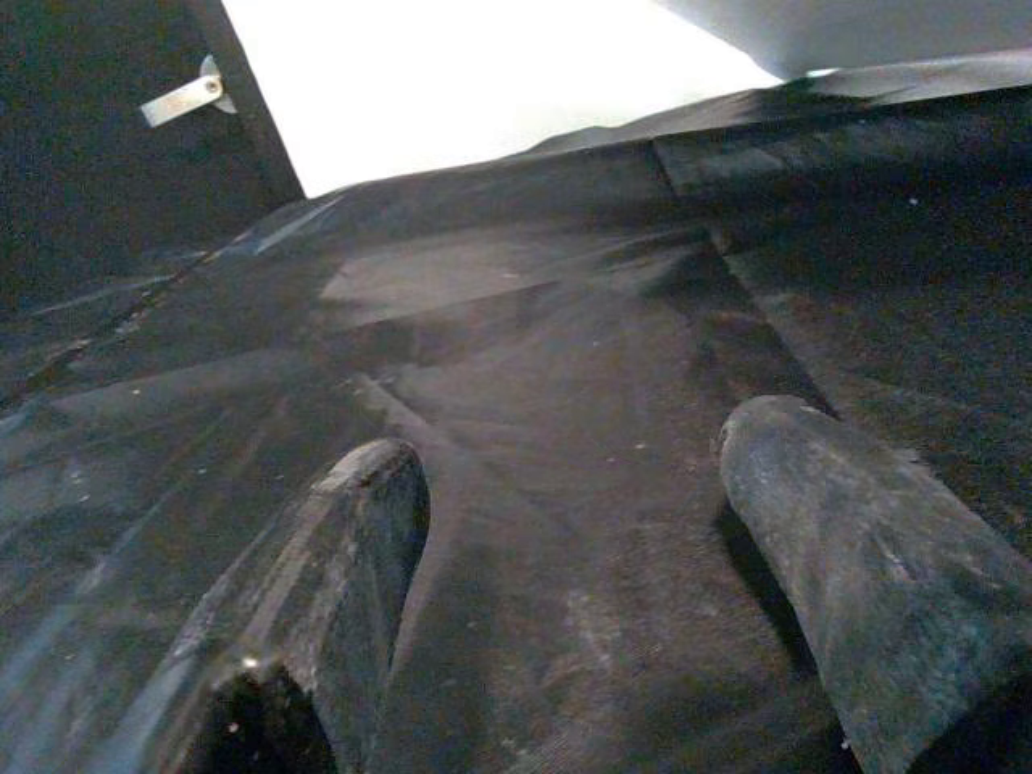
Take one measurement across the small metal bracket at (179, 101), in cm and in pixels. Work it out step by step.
True size ~ 8.9 cm
Edges: (144, 117), (221, 84)
Apparent size = sqrt((221 - 144)**2 + (117 - 84)**2) = 84 px
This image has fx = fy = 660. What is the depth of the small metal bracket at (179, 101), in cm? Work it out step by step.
Depth = focal length * true size / apparent size = 660 * 8.9 / 84 = 69.9 cm
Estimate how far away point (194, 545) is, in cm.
17.1
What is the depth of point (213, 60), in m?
0.651
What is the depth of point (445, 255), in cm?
32.7
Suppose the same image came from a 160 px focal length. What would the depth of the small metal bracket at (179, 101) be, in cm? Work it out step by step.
Depth = focal length * true size / apparent size = 160 * 8.9 / 84 = 17.0 cm
